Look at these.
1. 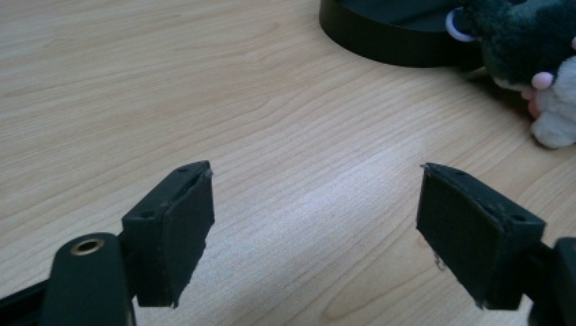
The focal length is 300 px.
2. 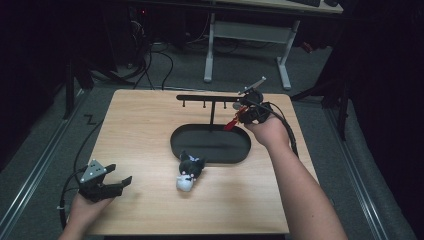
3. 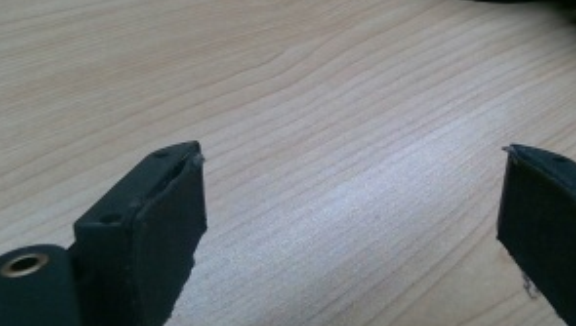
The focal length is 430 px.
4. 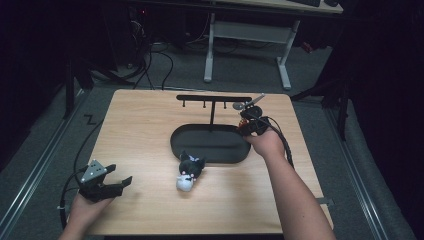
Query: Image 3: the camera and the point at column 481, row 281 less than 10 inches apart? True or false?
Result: true
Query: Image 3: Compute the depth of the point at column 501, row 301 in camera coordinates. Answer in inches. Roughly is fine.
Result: 5 inches
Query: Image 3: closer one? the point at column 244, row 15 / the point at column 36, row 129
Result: the point at column 36, row 129
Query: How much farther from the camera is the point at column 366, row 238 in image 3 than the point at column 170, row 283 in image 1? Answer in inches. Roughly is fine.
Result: 3 inches
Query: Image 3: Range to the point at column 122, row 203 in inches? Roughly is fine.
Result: 3 inches
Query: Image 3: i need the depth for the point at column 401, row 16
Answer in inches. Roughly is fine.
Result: 9 inches
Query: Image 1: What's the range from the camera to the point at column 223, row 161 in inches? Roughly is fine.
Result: 7 inches
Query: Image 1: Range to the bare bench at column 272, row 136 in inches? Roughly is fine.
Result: 7 inches
